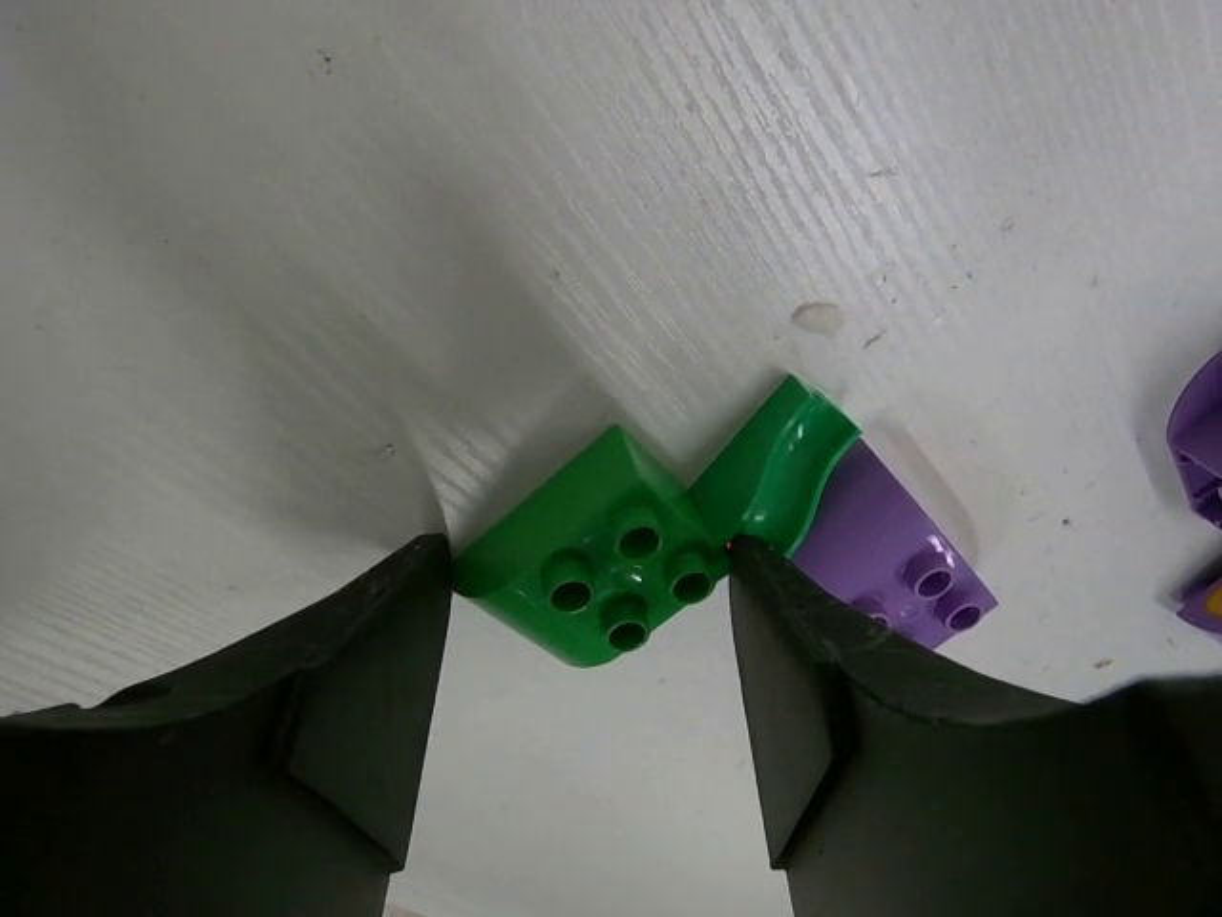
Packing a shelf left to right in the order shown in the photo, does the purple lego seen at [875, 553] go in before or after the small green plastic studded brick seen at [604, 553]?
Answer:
After
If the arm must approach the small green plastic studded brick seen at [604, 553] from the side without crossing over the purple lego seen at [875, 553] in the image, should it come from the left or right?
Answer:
Left
